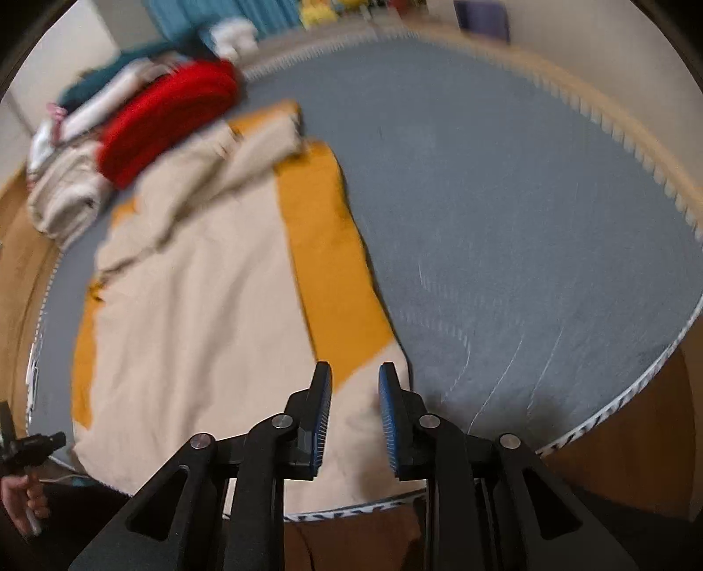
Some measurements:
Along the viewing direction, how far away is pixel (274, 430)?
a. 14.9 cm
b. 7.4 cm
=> b. 7.4 cm
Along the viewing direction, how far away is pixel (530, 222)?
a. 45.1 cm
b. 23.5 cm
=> b. 23.5 cm
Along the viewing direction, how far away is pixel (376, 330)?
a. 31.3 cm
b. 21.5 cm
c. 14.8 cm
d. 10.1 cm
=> b. 21.5 cm
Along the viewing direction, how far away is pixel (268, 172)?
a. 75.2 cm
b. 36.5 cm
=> b. 36.5 cm
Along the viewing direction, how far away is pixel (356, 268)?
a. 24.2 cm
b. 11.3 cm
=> a. 24.2 cm
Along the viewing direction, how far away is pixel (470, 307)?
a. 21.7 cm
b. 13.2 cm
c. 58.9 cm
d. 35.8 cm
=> a. 21.7 cm
